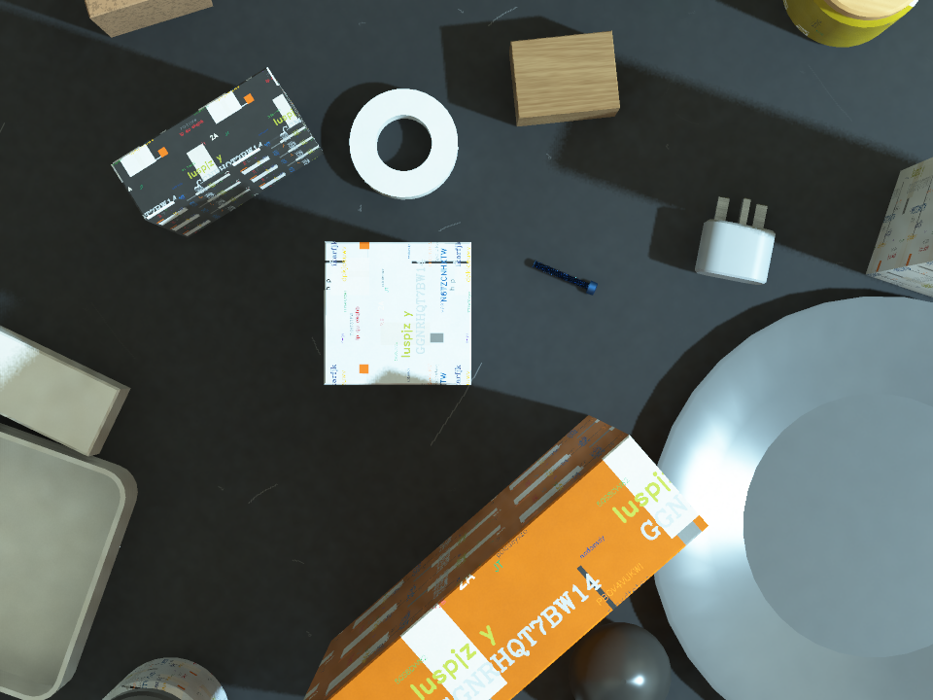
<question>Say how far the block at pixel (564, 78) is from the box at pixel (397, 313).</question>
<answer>22.4 cm</answer>
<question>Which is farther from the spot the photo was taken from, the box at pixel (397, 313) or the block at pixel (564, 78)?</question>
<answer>the block</answer>
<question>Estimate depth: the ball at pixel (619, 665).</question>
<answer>118.7 cm</answer>
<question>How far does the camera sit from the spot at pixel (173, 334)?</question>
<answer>124.4 cm</answer>
